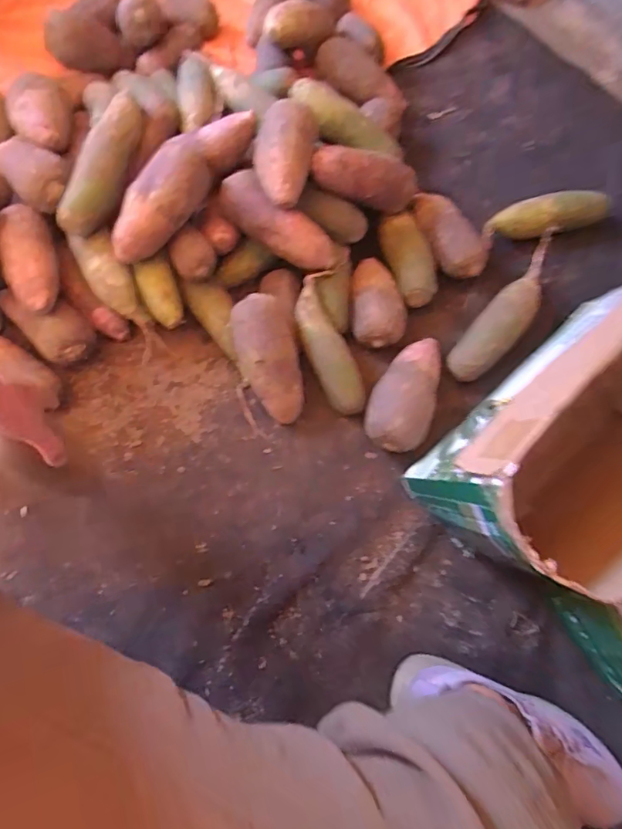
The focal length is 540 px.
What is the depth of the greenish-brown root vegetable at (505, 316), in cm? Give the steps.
Edge pixels: (551, 236), (446, 366)
Actual size ~ 23.6 cm
Apparent size = sqrt((551 - 446)**2 + (366 - 236)**2) = 167 px
Depth = focal length * actual size / apparent size = 540 * 23.6 / 167 = 76.3 cm
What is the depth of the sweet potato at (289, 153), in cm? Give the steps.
Edge pixels: (296, 101), (272, 202)
Actual size ~ 13.2 cm
Apparent size = sqrt((296 - 272)**2 + (202 - 101)**2) = 104 px
Depth = focal length * actual size / apparent size = 540 * 13.2 / 104 = 68.5 cm
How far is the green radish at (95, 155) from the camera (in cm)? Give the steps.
Edge pixels: (130, 94), (73, 235)
Actual size ~ 19.8 cm
Apparent size = sqrt((130 - 73)**2 + (235 - 94)**2) = 152 px
Depth = focal length * actual size / apparent size = 540 * 19.8 / 152 = 70.3 cm
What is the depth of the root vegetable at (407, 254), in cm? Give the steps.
Edge pixels: (388, 216), (428, 303)
Actual size ~ 13.9 cm
Apparent size = sqrt((428 - 388)**2 + (303 - 216)**2) = 96 px
Depth = focal length * actual size / apparent size = 540 * 13.9 / 96 = 78.2 cm
